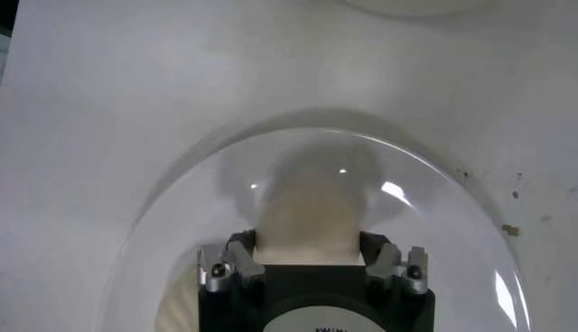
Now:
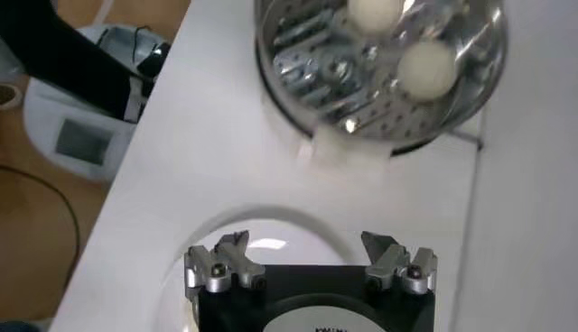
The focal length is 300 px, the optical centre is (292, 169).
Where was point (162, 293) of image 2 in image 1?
[118, 296]
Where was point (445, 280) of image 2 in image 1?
out of view
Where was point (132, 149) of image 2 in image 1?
[23, 35]
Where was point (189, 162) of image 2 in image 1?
[136, 47]
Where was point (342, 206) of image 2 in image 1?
[444, 90]
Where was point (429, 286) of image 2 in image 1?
on the gripper
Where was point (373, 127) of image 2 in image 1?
out of view
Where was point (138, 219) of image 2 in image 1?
[59, 165]
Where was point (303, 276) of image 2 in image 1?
on the gripper
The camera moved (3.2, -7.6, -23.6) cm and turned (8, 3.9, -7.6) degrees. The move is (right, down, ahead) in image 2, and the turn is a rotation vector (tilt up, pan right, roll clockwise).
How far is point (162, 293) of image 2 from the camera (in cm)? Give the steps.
In image 1: (118, 296)
Lens distortion: small
With the camera's turn undone = (118, 296) rotated by (-8, -3.9, 7.6) degrees = (56, 327)
Shift in x = 56 − 162 = -106 px
Pixels from centre = 56 − 292 = -236 px
Depth = (focal length × move right − pixels from centre × move ahead) ÷ shift = (300 × 3.2 − (-236) × (-23.6)) ÷ (-106) = (960 − 5569.6) ÷ (-106) = -4609.6 ÷ (-106) = 43.5 cm
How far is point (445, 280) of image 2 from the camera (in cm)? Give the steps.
In image 1: out of view, so can't triangulate
Depth ≈ 49.2 cm
